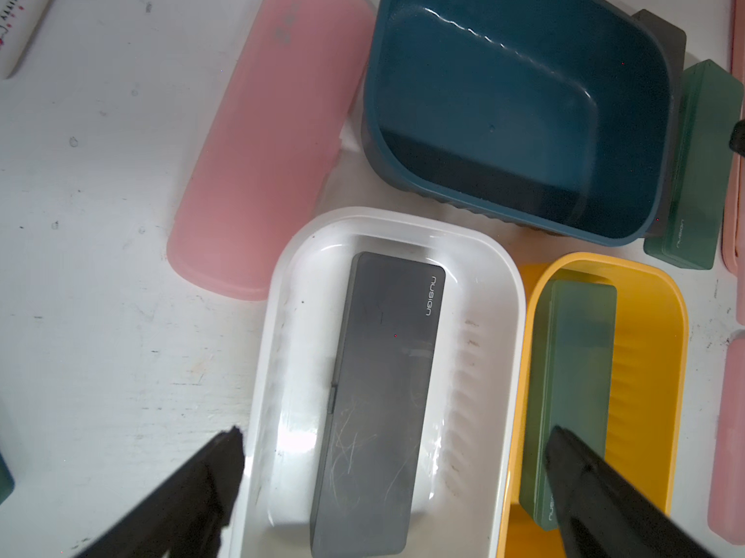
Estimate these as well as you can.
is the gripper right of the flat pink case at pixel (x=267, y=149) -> yes
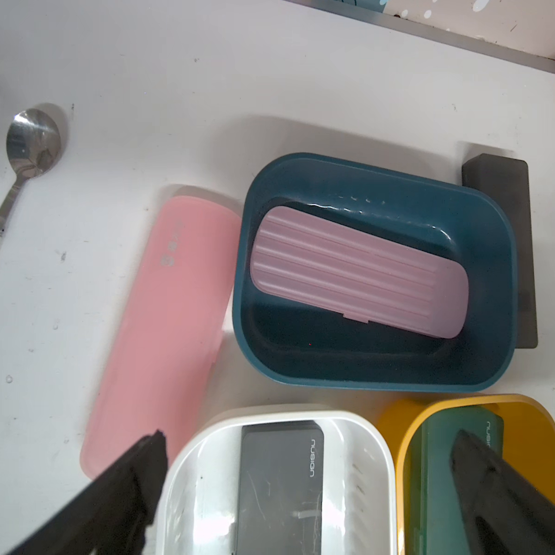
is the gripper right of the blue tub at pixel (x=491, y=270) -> no
